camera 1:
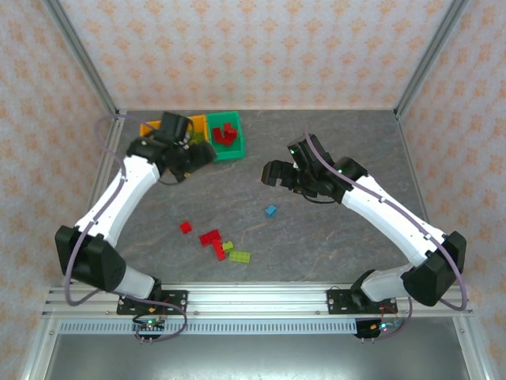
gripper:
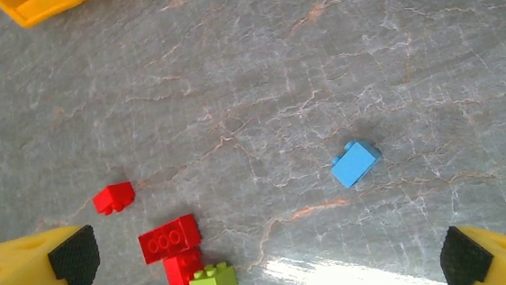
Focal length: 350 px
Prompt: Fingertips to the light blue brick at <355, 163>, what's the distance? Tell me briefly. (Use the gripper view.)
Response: Around 18.4 centimeters, I'd say.

